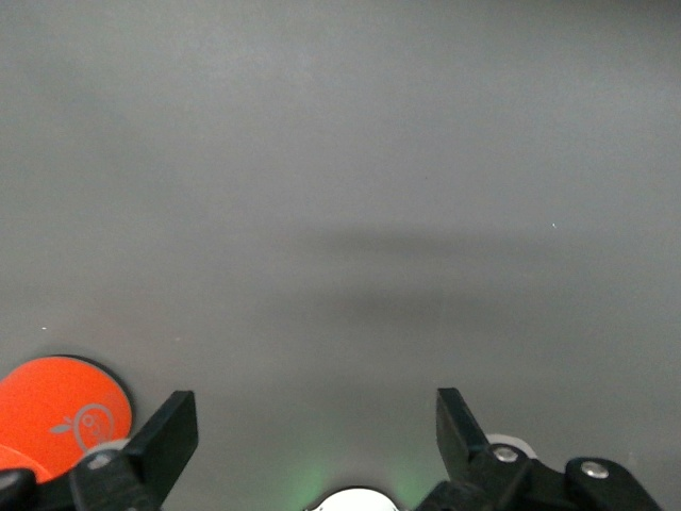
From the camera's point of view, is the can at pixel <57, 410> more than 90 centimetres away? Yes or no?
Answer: No.
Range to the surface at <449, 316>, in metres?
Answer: Approximately 0.597 metres.
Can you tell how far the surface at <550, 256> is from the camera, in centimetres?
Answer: Approximately 57.4 centimetres.
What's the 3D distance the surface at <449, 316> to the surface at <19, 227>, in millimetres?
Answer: Approximately 593 millimetres.
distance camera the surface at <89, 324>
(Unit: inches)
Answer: Approximately 22.9 inches.
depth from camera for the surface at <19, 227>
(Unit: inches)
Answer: Approximately 21.0 inches.
